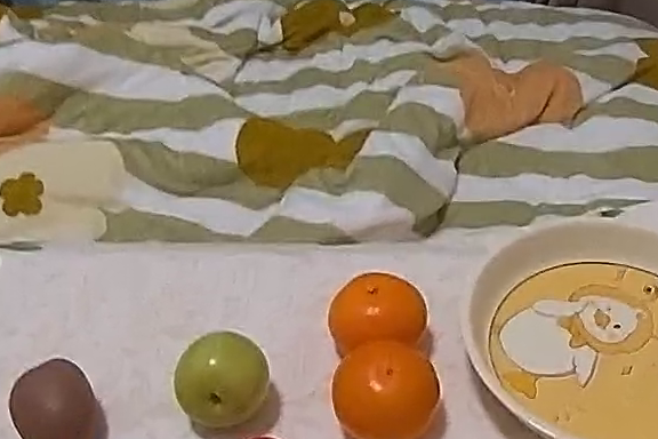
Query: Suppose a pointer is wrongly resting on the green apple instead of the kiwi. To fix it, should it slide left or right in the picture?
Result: Left
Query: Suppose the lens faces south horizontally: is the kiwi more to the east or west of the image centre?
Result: East
